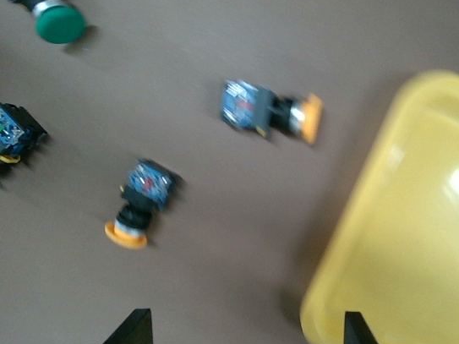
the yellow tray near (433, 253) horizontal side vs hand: Right.
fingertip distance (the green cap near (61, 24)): 10.8 in.
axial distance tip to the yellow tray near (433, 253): 5.6 in.
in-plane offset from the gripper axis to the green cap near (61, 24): Left: 6.3 in and up: 7.4 in.
